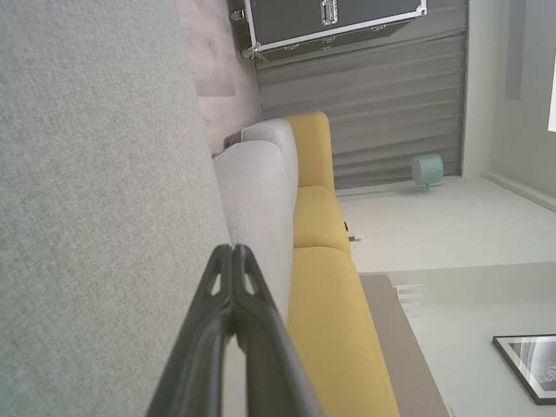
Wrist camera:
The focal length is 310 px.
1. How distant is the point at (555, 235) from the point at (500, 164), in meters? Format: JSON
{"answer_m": 1.42}
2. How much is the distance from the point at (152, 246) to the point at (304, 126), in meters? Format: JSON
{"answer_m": 2.75}
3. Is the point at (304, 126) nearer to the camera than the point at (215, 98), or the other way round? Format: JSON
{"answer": "point at (215, 98)"}
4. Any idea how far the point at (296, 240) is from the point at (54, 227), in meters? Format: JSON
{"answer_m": 1.77}
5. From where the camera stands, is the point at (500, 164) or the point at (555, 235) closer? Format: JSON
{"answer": "point at (555, 235)"}
